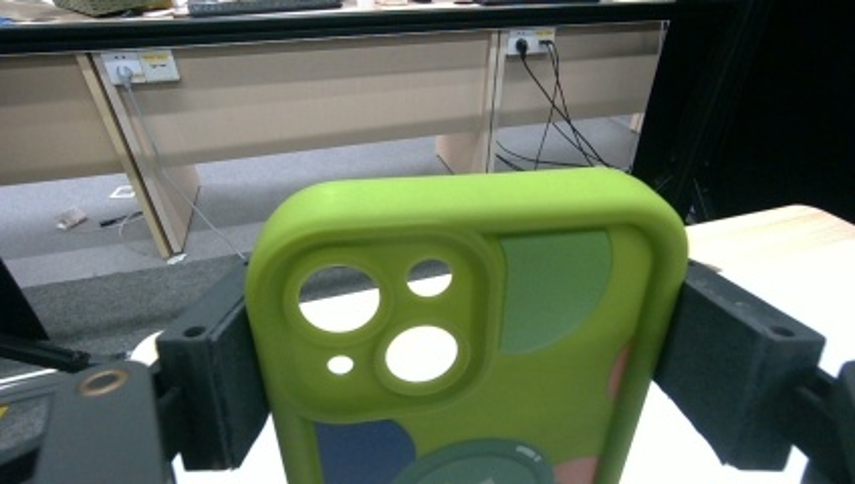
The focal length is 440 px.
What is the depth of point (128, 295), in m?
1.38
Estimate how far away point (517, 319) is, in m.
0.08
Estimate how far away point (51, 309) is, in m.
1.32
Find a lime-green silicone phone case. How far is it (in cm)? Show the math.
Pixel: (557, 243)
Edge pixels: (253, 326), (666, 326)
Size in pixels = 666 − 253 = 413 px
Physical size ≈ 7.5 cm
Distance from the camera = focal length × physical size / size in pixels = 440 × 7.5 / 413 = 8.0 cm
